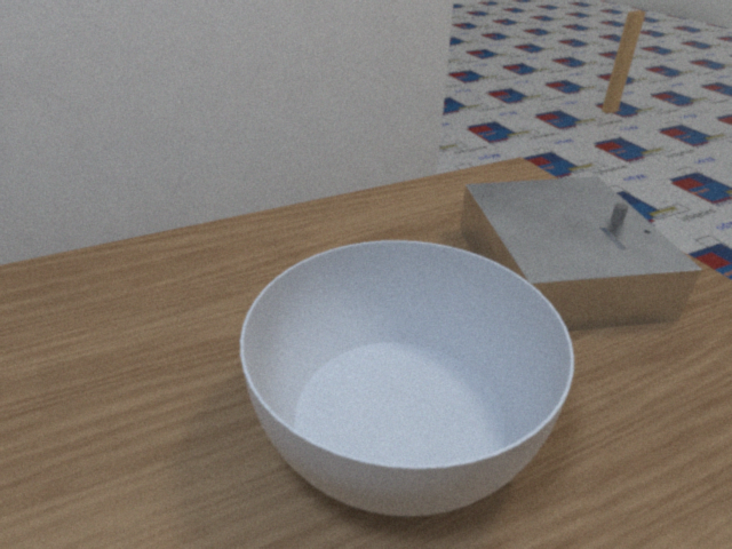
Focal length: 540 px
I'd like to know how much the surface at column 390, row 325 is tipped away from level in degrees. 57 degrees
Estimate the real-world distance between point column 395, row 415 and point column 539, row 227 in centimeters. 20.8 centimetres
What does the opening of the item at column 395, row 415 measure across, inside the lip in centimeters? 18.1 centimetres
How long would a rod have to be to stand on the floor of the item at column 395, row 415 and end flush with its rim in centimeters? 7.4 centimetres
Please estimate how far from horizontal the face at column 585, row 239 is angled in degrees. 0 degrees
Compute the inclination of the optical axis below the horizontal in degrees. 36 degrees
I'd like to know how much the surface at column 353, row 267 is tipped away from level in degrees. 86 degrees
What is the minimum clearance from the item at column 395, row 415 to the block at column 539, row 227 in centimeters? 3.4 centimetres
